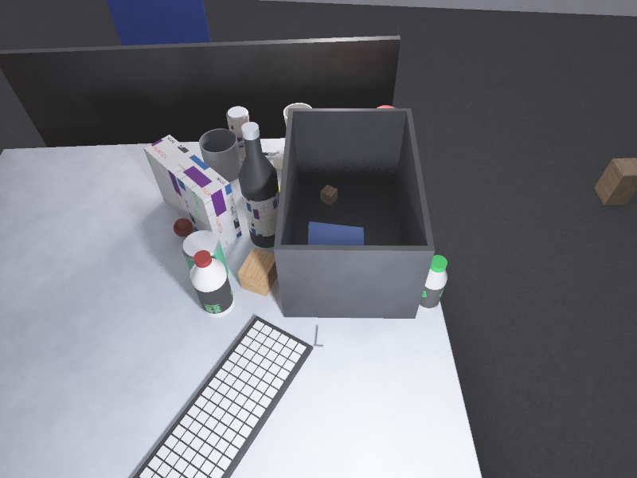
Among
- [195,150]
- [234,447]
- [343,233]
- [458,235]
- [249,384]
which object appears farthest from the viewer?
[458,235]

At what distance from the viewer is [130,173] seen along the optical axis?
47.15 inches

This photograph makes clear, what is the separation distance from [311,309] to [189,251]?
0.261 metres

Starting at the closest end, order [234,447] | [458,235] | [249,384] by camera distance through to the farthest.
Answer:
[234,447]
[249,384]
[458,235]

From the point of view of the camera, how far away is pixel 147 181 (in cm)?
117.8

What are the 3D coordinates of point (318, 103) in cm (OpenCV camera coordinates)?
(0.1, -41.2, 142.6)

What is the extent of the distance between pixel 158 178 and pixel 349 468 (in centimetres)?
72.2

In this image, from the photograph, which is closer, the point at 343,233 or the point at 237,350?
the point at 237,350

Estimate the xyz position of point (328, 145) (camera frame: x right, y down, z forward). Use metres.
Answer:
(0.023, -0.212, 1.058)

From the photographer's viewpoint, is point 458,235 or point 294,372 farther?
point 458,235

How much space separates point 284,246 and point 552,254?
5.737ft

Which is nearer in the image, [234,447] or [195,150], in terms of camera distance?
[234,447]

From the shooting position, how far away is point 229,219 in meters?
0.998

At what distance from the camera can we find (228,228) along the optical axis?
1.013m

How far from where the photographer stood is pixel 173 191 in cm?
102.2

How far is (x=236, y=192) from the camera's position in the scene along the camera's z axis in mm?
1148

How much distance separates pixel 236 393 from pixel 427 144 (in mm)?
2092

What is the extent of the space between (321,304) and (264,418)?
0.225m

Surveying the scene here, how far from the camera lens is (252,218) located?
0.967m

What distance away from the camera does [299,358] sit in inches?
33.78

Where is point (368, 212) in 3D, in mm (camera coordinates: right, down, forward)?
(117, -63, 1096)

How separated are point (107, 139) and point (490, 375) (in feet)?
5.216

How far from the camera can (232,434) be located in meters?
0.772
